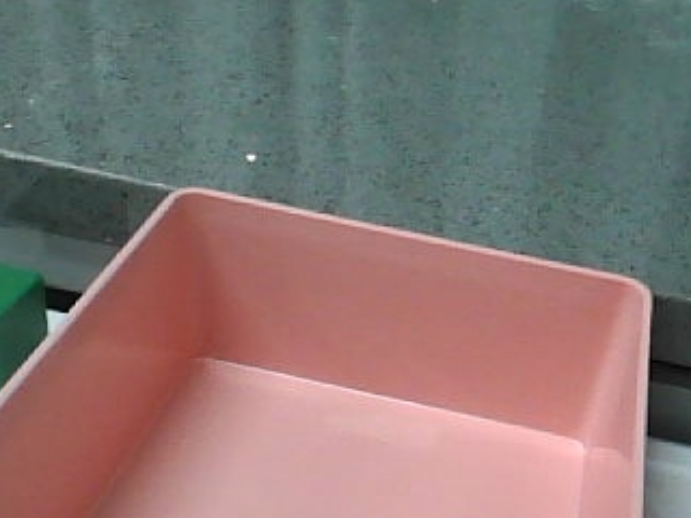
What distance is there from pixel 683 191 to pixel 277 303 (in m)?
0.237

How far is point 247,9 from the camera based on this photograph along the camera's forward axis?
76.4cm

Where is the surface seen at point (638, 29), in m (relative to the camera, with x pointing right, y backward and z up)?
(0.224, -0.809, 0.176)

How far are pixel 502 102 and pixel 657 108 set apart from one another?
0.105m

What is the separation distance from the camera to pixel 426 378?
540mm

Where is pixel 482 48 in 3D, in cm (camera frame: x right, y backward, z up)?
(9.6, -74.7, 14.7)

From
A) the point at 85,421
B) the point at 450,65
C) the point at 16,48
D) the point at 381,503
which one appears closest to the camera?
the point at 85,421

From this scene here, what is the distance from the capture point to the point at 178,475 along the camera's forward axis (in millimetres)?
496

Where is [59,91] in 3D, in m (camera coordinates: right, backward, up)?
(-0.158, -0.622, 0.092)

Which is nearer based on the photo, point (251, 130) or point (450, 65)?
point (251, 130)

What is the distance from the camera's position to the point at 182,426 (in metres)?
0.525

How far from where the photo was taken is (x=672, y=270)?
1.678 feet

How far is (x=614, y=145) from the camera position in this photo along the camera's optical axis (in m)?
0.629

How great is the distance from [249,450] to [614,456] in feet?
0.582

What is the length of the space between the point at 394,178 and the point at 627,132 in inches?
6.76

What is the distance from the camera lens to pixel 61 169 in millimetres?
552

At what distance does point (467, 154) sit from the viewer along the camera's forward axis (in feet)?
1.981

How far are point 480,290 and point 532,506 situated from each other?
0.107 meters

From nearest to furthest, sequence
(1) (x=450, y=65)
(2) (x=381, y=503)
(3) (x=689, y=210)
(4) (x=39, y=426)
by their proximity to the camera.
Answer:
(4) (x=39, y=426) → (2) (x=381, y=503) → (3) (x=689, y=210) → (1) (x=450, y=65)

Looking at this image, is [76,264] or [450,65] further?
[450,65]

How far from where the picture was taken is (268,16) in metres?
0.756

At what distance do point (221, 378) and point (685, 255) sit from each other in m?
0.248

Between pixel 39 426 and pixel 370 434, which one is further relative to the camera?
pixel 370 434
